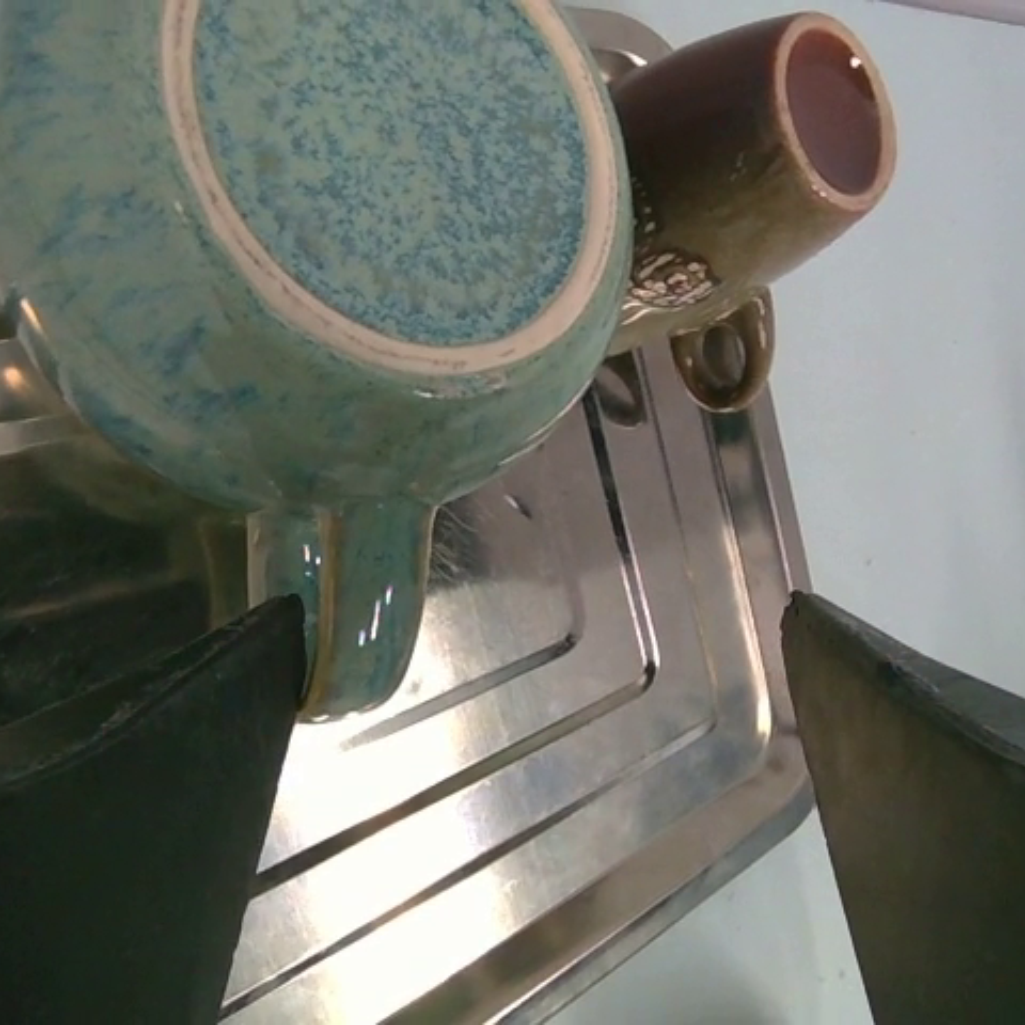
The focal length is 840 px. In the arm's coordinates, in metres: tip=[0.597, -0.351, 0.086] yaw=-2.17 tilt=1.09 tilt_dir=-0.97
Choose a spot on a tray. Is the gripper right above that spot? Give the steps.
Tray: at (581, 759)
Where the gripper would land: (395, 613)
Offset right in the picture ≈ 0.056 m
Offset up in the picture ≈ -0.042 m
Picture right, in the arm's axes = (cos(yaw), sin(yaw)) = (cos(-2.17), sin(-2.17)) = (-0.564, -0.826)
Picture up, in the arm's axes = (-sin(yaw), cos(yaw)) = (0.826, -0.564)
Move = offset right × picture right + offset up × picture up = 0.056 × (-0.564, -0.826) + (-0.042) × (0.826, -0.564) = (-0.066, -0.023) m
Target = tip + move = (0.597, -0.351) + (-0.066, -0.023) = (0.531, -0.374) m
Length of the move = √((-0.066)² + (-0.023)²) = 0.070 m
Lined up (within 0.02 m)? 0.070 ≥ 0.02, so no
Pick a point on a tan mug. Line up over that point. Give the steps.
Tan mug: at (757, 129)
Where the gripper would land: (395, 613)
Offset right in the picture ≈ 0.038 m
Offset up in the picture ≈ 0.096 m
Picture right, in the arm's axes = (cos(yaw), sin(yaw)) = (cos(-2.17), sin(-2.17)) = (-0.564, -0.826)
Picture up, in the arm's axes = (-sin(yaw), cos(yaw)) = (0.826, -0.564)
Move = offset right × picture right + offset up × picture up = 0.038 × (-0.564, -0.826) + 0.096 × (0.826, -0.564) = (0.058, -0.086) m
Target = tip + move = (0.597, -0.351) + (0.058, -0.086) = (0.655, -0.437) m
Length of the move = √(0.058² + (-0.086)²) = 0.104 m
Lined up to begin with (within 0.02 m)? 0.104 ≥ 0.02, so no
